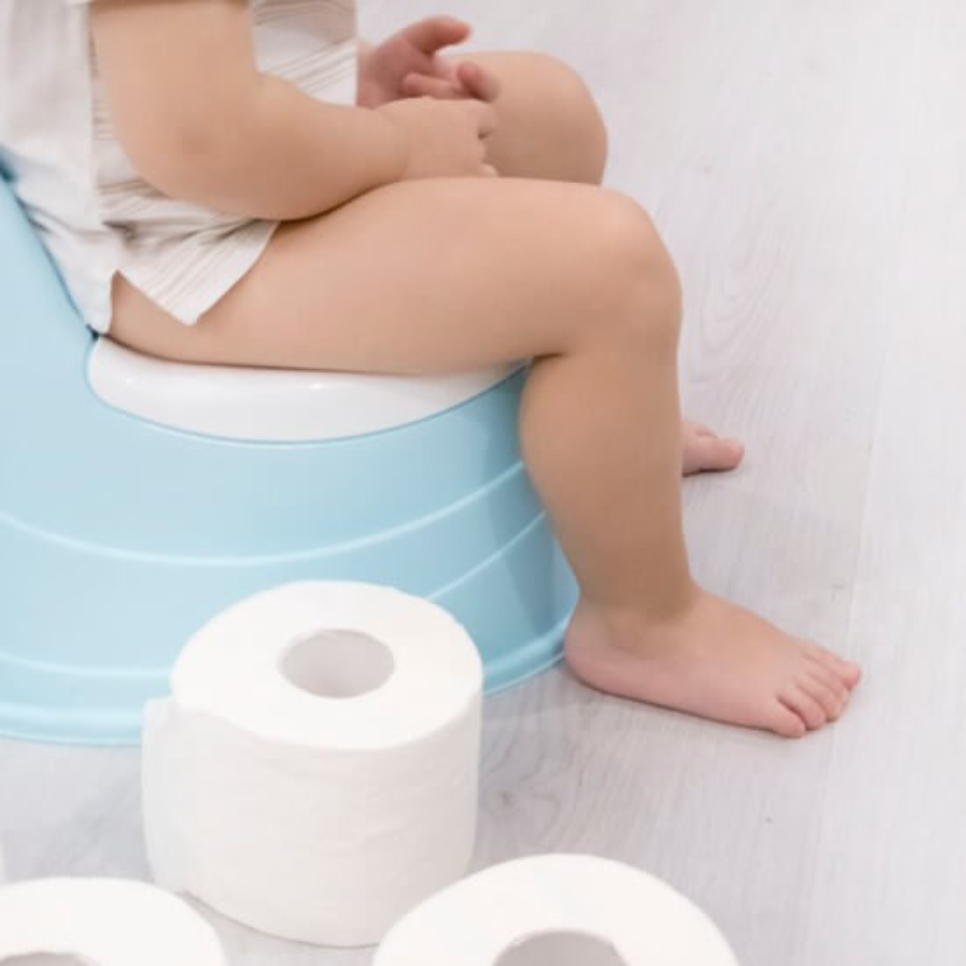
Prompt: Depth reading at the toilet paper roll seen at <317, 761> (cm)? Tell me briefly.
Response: I'd estimate 86.7 cm.

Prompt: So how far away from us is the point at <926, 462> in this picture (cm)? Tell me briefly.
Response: Estimated at 118.7 cm.

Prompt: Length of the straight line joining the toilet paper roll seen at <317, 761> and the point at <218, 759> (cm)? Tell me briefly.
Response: I get 3.7 cm.

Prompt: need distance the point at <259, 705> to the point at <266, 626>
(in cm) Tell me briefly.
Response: Just about 4.2 cm.

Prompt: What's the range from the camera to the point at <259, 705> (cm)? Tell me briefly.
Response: Maybe 87.8 cm.

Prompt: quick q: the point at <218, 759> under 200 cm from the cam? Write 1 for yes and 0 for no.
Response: 1

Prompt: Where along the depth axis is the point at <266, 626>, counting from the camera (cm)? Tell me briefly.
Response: Depth: 91.2 cm.

